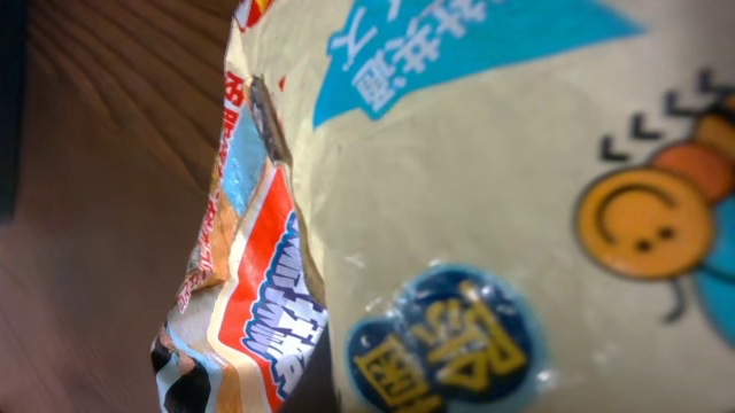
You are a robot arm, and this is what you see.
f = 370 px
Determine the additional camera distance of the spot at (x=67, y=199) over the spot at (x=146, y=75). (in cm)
6.2

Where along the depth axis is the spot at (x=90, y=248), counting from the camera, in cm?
22.9

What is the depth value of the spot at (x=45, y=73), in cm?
22.6

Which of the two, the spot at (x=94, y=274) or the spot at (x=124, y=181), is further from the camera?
spot at (x=94, y=274)

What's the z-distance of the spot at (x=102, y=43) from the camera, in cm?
19.0

